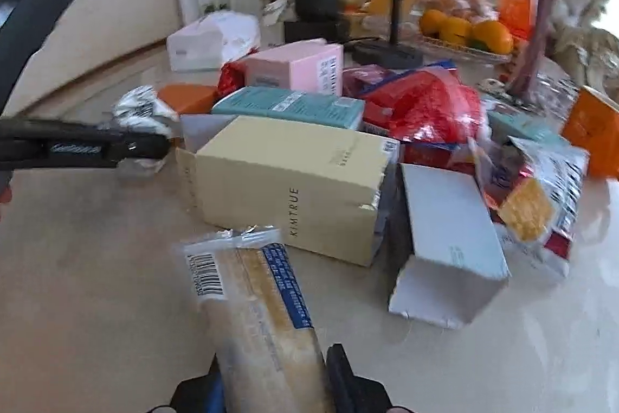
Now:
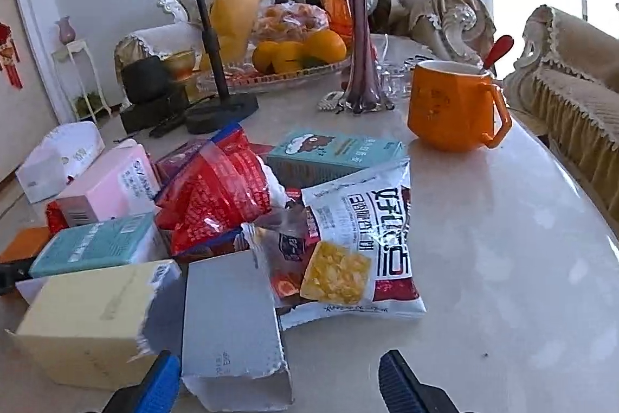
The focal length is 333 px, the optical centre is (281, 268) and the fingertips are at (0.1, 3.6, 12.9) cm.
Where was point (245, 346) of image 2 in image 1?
[476, 245]
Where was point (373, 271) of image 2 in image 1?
[553, 221]
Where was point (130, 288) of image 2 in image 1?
[358, 148]
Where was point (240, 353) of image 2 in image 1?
[471, 251]
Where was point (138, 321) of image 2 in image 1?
[376, 175]
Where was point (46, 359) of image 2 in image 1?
[224, 190]
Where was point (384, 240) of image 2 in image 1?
[566, 200]
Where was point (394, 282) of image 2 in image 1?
[560, 238]
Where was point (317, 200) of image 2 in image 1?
[525, 148]
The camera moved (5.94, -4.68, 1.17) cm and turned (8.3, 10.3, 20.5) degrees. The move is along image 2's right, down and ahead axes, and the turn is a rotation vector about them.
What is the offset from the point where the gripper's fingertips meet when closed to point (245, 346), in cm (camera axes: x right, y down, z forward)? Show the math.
Same point in image 1: (476, 245)
Lens distortion: too large to triangulate
Depth by eye ≈ 11.8 cm
Right of the camera = (x − centre x) × depth ÷ focal length = (245 − 281) × 11.8 ÷ 333 = -1.3 cm
Down from the camera = (y − centre y) × depth ÷ focal length = (346 − 268) × 11.8 ÷ 333 = 2.8 cm
Offset = (right, down, depth) − fingertips = (-1.3, 2.8, 11.8) − (0.1, 3.6, 12.9) = (-1.4, -0.8, -1.1) cm
If I closed now, would that point be between the fingertips? maybe
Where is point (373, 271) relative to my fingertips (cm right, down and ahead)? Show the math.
Same point in image 1: (553, 221)
Lens distortion: too large to triangulate
Depth by eye ≈ 13.7 cm
Right of the camera = (x − centre x) × depth ÷ focal length = (373 − 281) × 13.7 ÷ 333 = 3.8 cm
Down from the camera = (y − centre y) × depth ÷ focal length = (271 − 268) × 13.7 ÷ 333 = 0.1 cm
Offset = (right, down, depth) − fingertips = (3.8, 0.1, 13.7) − (0.1, 3.6, 12.9) = (3.7, -3.5, 0.8) cm
If I closed now, would that point be between the fingertips? no
